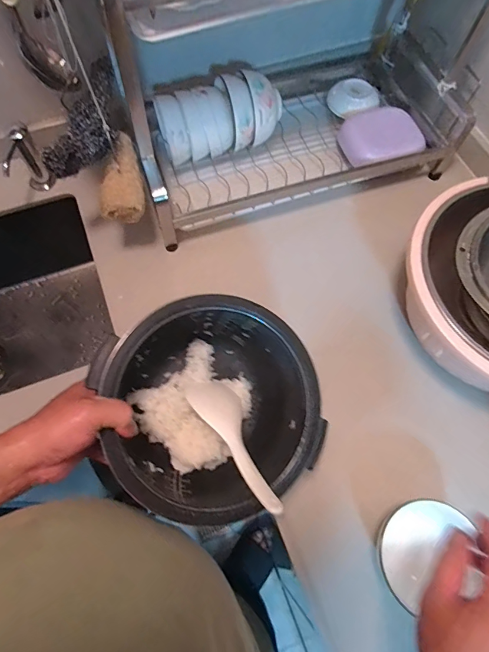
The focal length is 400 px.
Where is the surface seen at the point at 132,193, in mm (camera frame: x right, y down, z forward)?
(-161, -190, 570)

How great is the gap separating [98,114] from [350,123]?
1.577ft

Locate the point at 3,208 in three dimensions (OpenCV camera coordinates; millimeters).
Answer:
(-451, -219, 736)

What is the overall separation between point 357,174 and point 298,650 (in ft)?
4.217

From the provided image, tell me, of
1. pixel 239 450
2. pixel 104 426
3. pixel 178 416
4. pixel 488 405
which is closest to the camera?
pixel 104 426

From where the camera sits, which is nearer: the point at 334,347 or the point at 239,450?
the point at 239,450

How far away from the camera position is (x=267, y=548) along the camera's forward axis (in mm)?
1240

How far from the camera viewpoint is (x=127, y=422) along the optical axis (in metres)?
0.386

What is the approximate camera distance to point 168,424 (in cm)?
50.6

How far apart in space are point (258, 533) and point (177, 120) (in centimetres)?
115.9

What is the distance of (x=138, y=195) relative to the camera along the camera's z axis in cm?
57.3

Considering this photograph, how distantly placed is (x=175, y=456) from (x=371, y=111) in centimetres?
71.4

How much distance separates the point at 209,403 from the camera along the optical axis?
0.499 m

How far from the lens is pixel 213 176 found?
75.1cm

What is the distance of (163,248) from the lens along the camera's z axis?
27.55 inches

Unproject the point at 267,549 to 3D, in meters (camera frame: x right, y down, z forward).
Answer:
(0.069, 0.680, 1.240)

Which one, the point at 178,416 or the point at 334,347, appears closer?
the point at 178,416

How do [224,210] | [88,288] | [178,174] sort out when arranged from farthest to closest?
[88,288] > [178,174] > [224,210]

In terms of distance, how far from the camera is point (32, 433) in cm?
35.5

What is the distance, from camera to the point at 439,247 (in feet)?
1.953

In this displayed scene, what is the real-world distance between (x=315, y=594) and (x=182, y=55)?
0.942m

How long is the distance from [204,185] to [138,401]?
44.7 cm
